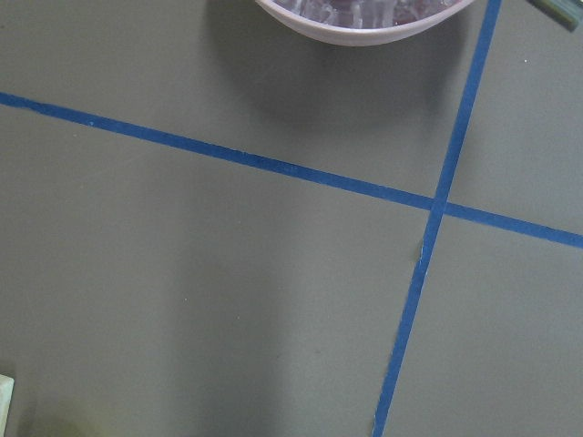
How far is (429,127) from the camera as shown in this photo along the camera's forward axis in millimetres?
334

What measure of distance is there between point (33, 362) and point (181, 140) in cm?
23.0

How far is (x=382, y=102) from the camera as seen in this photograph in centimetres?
33.5

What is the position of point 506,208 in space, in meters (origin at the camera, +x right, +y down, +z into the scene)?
(0.169, -0.007, 0.334)

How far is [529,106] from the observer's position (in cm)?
33.0

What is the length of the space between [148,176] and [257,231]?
0.101 metres

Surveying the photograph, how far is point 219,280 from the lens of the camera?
349mm

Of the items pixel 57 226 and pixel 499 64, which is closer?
pixel 499 64

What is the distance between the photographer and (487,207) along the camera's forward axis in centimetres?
33.5

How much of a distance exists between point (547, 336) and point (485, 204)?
4.65 inches

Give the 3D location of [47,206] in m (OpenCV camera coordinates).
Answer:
(-0.205, -0.009, 0.353)

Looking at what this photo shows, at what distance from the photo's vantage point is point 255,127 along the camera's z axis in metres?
0.341

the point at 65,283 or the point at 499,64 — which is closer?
the point at 499,64

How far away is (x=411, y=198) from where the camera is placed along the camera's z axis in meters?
0.337

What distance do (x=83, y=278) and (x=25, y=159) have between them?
4.35 inches

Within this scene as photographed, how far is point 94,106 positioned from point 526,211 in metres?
0.360

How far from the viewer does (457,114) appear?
13.10 inches

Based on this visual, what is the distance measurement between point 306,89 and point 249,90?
0.046 m

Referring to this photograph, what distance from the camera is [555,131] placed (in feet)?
1.081

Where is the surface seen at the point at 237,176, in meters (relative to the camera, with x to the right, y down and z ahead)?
(-0.045, -0.033, 0.344)
